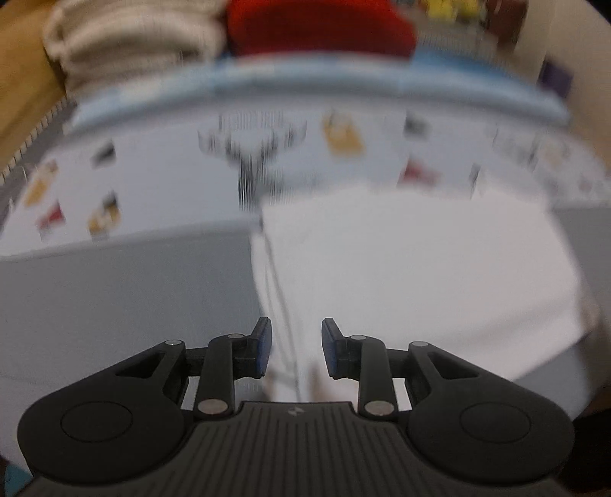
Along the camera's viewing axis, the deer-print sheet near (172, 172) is 39.8 cm out.
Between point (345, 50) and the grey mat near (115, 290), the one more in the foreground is the grey mat near (115, 290).
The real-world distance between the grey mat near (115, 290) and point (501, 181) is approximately 62.7 cm.
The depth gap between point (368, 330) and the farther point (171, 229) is 6.8 cm.
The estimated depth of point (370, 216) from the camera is 34.8 cm.
